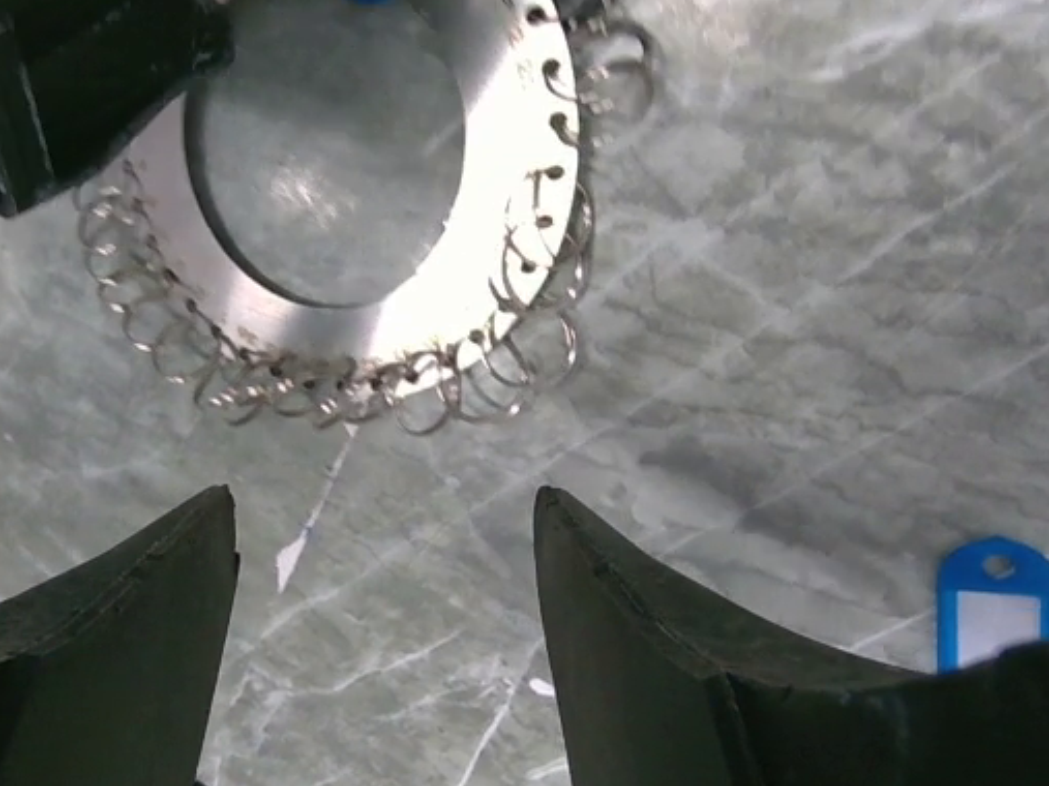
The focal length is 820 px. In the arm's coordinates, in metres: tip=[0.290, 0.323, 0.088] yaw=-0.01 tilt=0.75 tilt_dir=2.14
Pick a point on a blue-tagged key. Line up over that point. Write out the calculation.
Blue-tagged key: at (996, 584)
Spot straight below the gripper: (519, 409)
Offset right in the picture ≈ 0.109 m
Offset up in the picture ≈ -0.025 m
Picture right, in the arm's axes = (cos(yaw), sin(yaw)) = (cos(-0.01), sin(-0.01)) = (1.000, -0.010)
Picture up, in the arm's axes = (-sin(yaw), cos(yaw)) = (0.010, 1.000)
Move = offset right × picture right + offset up × picture up = 0.109 × (1.000, -0.010) + (-0.025) × (0.010, 1.000) = (0.109, -0.026) m
New position = tip + move = (0.290, 0.323) + (0.109, -0.026) = (0.399, 0.297) m
Distance to move = √(0.109² + (-0.026)²) = 0.112 m
Lined up before the move (within 0.02 m)? 0.112 ≥ 0.02, so no
